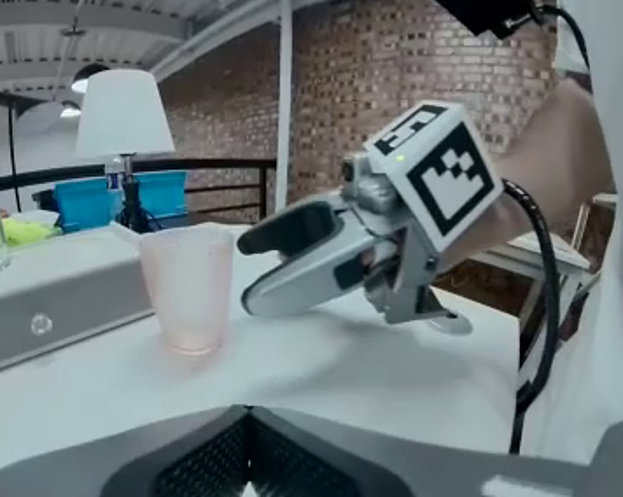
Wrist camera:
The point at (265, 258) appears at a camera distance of 44.3 centimetres.
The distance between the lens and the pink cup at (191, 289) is 17.6 centimetres.
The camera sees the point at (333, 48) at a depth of 192.6 centimetres.
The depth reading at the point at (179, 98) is 323.7 centimetres.
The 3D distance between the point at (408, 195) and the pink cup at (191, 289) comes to 15.7 centimetres.
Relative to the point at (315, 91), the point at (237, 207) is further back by 47.1 centimetres.
